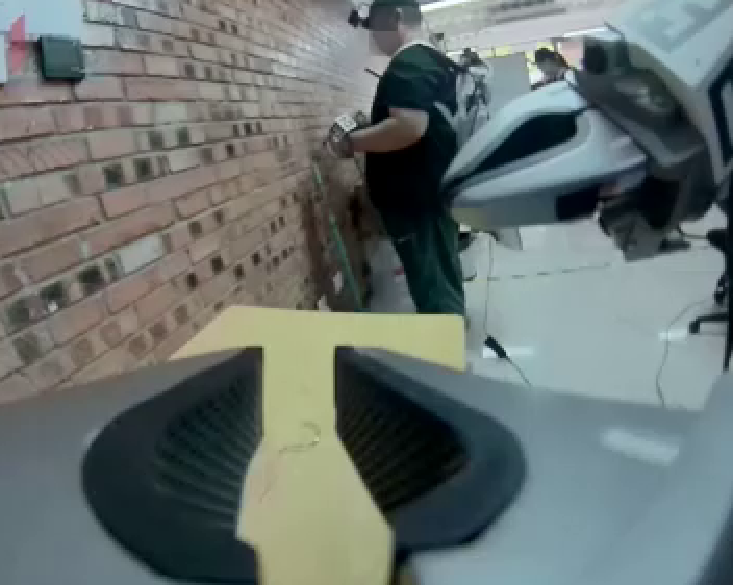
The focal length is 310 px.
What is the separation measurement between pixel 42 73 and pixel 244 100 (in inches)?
26.50

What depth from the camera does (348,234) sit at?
6.229ft

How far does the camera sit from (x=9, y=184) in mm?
275

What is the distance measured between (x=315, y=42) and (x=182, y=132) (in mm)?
1283

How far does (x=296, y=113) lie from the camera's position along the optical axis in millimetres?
1224

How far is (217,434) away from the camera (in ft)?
0.30

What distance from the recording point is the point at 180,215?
657 mm

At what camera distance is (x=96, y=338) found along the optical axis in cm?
47.9

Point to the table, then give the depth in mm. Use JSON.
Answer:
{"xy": [319, 338], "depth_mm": 690}

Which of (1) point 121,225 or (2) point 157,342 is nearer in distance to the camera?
(1) point 121,225

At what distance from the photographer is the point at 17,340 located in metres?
0.33

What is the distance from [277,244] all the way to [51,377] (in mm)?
841

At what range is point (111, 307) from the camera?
50.5 centimetres

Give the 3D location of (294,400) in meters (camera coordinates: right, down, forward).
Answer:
(-0.115, 0.187, 0.537)

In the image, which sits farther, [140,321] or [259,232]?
[259,232]

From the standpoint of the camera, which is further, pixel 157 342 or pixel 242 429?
pixel 157 342

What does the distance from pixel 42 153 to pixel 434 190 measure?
1153 millimetres

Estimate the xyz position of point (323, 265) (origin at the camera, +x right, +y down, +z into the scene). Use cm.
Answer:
(-20.5, -12.8, 154.3)
